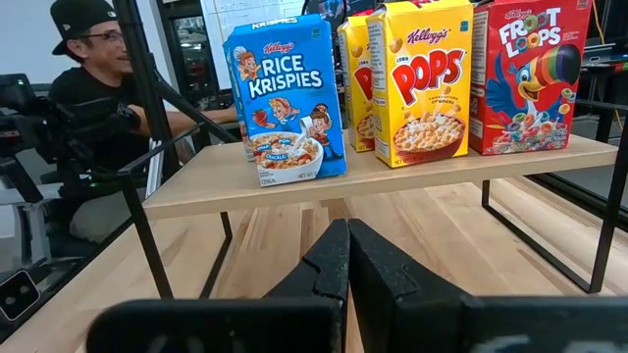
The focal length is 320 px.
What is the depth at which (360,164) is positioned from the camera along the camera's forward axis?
296 mm

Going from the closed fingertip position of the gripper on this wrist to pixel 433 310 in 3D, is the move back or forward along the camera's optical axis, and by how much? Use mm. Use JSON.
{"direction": "back", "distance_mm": 66}

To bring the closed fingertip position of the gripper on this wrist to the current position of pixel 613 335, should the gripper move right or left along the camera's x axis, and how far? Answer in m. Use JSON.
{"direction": "right", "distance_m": 0.022}

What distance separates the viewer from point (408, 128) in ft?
0.867

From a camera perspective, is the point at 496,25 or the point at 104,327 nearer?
the point at 104,327

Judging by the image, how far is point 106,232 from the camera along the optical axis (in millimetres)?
572

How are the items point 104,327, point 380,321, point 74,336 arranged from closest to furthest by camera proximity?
point 104,327 → point 380,321 → point 74,336

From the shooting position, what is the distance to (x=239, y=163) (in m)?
0.345

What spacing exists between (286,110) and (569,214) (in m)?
0.438

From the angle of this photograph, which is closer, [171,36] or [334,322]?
[334,322]

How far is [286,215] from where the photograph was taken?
1.784ft

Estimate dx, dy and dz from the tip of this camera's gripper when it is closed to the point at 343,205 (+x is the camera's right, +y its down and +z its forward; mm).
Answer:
(30, 32, 446)

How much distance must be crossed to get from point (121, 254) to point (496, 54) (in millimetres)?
548

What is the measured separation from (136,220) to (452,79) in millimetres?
282

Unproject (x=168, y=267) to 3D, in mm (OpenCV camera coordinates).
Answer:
(-211, 126, 437)

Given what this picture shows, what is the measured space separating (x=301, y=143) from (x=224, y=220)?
0.325 metres

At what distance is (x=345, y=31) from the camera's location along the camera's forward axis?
0.978 ft

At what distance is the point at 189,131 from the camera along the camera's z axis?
380 millimetres

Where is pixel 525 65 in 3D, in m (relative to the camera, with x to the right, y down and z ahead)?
(0.163, -0.089, 0.250)

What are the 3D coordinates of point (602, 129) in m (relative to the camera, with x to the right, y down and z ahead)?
(2.599, -0.429, 2.893)

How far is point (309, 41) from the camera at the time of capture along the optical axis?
236mm

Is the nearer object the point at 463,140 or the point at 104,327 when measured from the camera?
the point at 104,327

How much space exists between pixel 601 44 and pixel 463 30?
11.251 ft

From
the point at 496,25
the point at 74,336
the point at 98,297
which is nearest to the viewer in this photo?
the point at 496,25

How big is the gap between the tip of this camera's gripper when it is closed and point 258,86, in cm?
16.9

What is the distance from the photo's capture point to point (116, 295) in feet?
1.285

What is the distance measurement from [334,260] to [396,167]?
212 millimetres
